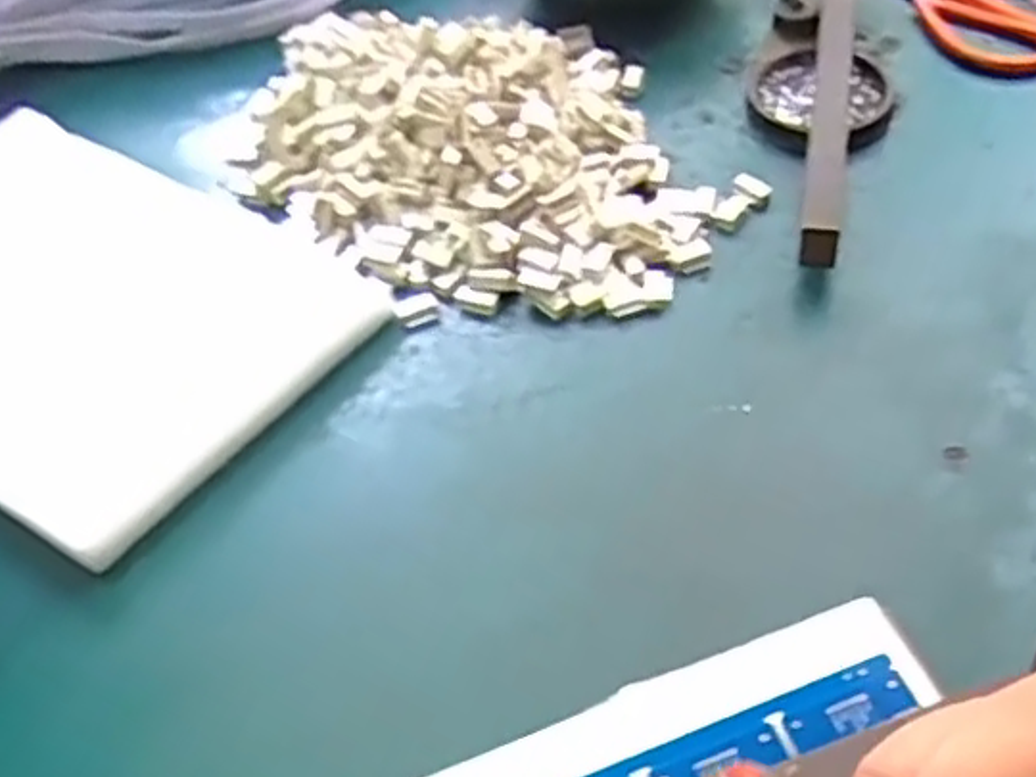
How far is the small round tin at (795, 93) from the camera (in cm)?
48.8
